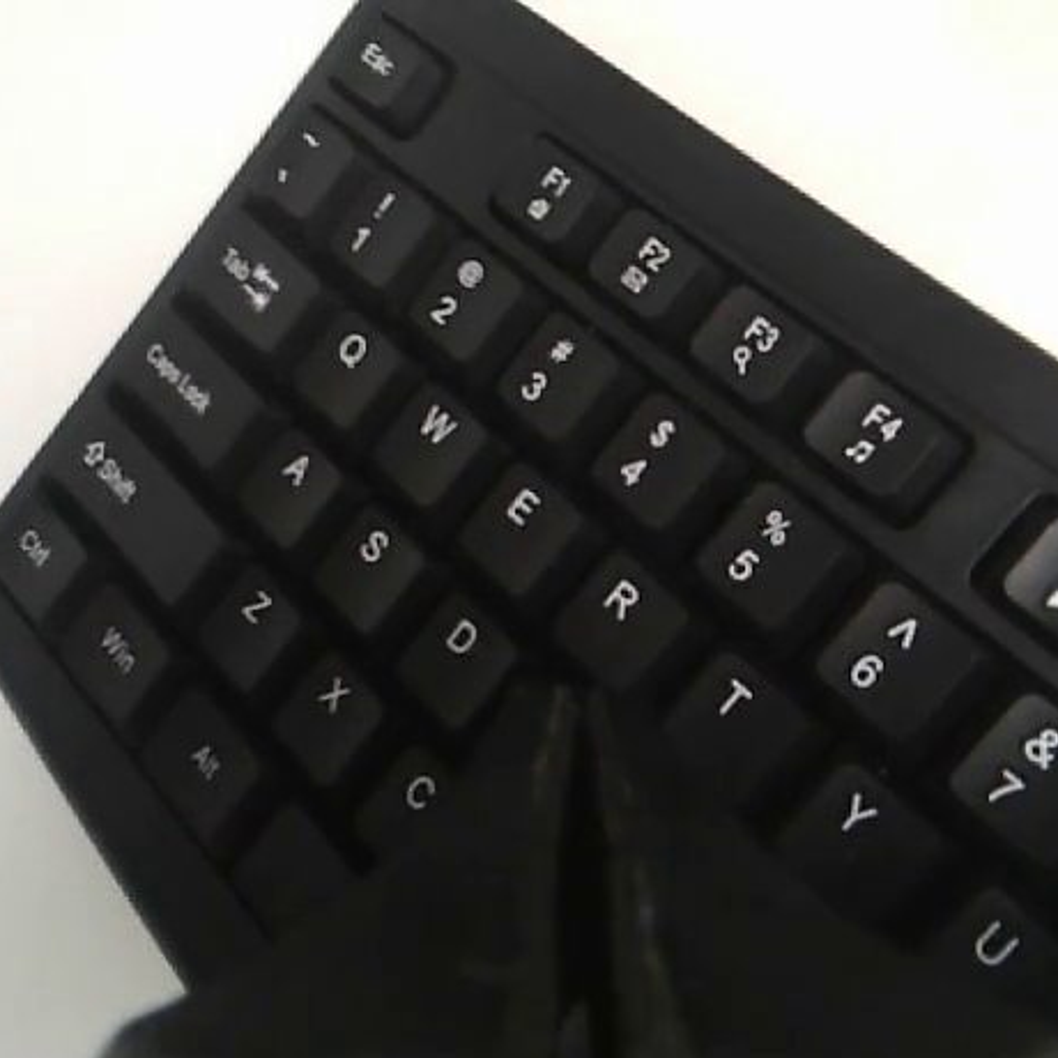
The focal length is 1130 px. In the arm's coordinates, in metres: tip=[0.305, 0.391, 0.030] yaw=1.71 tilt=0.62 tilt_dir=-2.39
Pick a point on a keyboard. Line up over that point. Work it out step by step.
Keyboard: pixel (507, 385)
Going straight down, the gripper lands at: (644, 801)
Gap right in the image ≈ -0.021 m
Gap up in the image ≈ 0.055 m
Image right, in the arm's axes = (cos(yaw), sin(yaw)) = (cos(1.71), sin(1.71)) = (-0.139, 0.990)
Image up, in the arm's axes = (-sin(yaw), cos(yaw)) = (-0.990, -0.139)
Move = gap right × image right + gap up × image up = -0.021 × (-0.139, 0.990) + 0.055 × (-0.990, -0.139) = (-0.052, -0.028) m
Goal = tip + move = (0.305, 0.391) + (-0.052, -0.028) = (0.253, 0.363) m
Length of the move = √((-0.052)² + (-0.028)²) = 0.059 m
Lined up already (within 0.02 m)? 0.059 ≥ 0.02, so no
